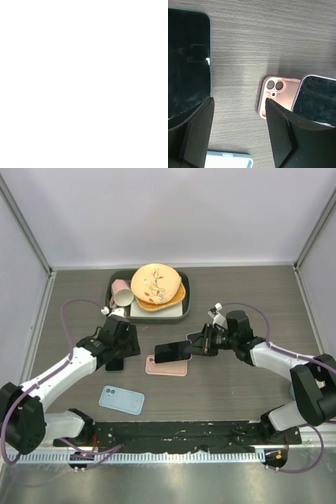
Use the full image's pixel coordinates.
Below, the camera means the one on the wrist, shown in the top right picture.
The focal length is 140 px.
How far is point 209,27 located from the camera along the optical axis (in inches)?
7.13

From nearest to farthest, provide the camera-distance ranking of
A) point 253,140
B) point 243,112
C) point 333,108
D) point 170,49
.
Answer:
point 170,49, point 333,108, point 243,112, point 253,140

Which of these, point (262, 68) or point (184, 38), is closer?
point (184, 38)

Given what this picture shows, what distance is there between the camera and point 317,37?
0.836 feet

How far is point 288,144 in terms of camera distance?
0.266 feet

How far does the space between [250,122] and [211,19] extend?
0.587ft

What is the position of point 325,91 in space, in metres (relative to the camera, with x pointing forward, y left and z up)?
(0.186, -0.097, -0.010)

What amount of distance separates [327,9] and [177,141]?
295mm

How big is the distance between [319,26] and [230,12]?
160 mm

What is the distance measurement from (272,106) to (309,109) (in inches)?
3.68

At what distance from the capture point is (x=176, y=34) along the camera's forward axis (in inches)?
6.64

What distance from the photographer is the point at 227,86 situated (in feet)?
0.71

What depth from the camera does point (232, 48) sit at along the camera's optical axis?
0.21m

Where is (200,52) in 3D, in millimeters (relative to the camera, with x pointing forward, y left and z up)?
(183, 71, 43)

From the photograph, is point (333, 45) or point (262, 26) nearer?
point (262, 26)

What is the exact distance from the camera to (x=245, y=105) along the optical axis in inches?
9.26

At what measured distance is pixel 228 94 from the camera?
21.9 cm
